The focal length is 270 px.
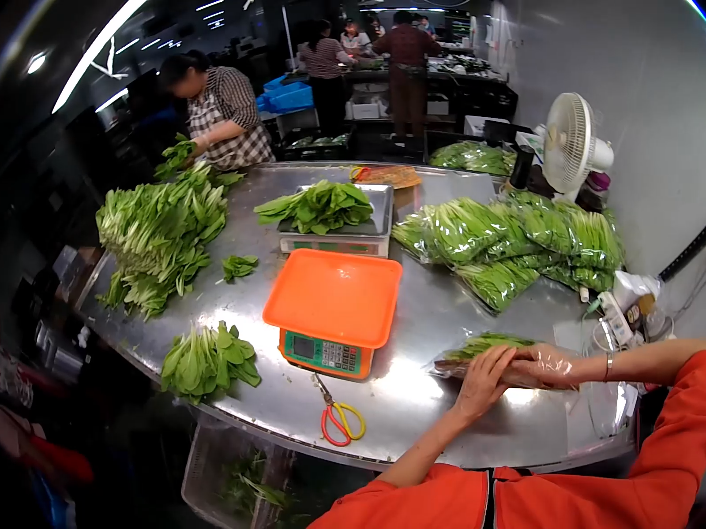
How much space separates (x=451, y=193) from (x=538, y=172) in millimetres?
403

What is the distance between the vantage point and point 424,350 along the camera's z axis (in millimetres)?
643

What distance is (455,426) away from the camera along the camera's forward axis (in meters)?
0.390

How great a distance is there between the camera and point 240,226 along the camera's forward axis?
3.459ft

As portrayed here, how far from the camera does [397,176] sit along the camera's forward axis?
107.0 centimetres

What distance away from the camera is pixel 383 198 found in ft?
2.788

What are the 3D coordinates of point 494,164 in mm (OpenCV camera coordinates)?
(667, -478, 1101)

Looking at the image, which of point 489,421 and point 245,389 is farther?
point 245,389

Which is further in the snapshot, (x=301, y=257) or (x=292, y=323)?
(x=301, y=257)

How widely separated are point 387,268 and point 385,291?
6.9 cm

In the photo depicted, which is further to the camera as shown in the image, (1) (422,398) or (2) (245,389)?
(2) (245,389)

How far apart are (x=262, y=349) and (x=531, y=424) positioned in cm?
73.1

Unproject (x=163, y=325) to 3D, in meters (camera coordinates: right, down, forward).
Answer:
(-0.691, 0.218, 0.792)

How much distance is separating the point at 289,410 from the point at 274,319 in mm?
232

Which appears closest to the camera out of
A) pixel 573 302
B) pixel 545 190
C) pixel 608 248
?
pixel 608 248

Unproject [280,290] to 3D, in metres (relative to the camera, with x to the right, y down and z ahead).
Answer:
(-0.177, 0.063, 0.644)

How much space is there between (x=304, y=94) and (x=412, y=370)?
2.904 metres

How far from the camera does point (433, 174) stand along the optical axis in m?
1.075

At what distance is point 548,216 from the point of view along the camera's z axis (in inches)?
24.37

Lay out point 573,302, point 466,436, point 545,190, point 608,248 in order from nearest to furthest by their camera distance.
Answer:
1. point 466,436
2. point 608,248
3. point 573,302
4. point 545,190

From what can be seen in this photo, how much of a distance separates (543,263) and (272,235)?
920 millimetres

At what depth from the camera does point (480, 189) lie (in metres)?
0.986

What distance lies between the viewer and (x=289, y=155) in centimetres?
214.0
